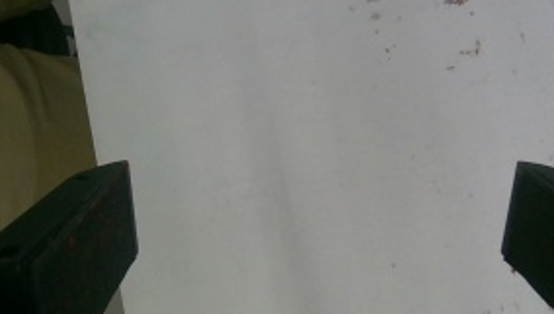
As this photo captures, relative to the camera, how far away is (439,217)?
0.261 metres

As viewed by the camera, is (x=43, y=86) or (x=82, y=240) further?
(x=43, y=86)

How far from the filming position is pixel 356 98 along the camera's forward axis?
0.855ft

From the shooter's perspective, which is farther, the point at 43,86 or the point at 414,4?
the point at 43,86

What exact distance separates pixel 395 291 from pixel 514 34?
0.178 metres

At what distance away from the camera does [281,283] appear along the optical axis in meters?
0.256

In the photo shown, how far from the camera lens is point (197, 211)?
0.837 feet

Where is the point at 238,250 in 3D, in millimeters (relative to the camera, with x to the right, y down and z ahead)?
(-23, 56, 256)

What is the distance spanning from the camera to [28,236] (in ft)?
0.215

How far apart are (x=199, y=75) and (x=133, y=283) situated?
131 millimetres

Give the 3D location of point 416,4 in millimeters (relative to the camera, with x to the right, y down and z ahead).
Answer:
(87, -95, 264)

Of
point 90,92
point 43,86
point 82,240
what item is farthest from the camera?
point 43,86

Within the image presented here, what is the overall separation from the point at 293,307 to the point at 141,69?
171 millimetres

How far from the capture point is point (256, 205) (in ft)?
0.842

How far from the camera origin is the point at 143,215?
254 mm

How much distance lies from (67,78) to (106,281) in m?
0.354

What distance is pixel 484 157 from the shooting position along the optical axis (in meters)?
0.263

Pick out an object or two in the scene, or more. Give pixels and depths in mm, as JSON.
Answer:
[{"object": "bare sheet", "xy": [305, 164], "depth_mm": 258}]
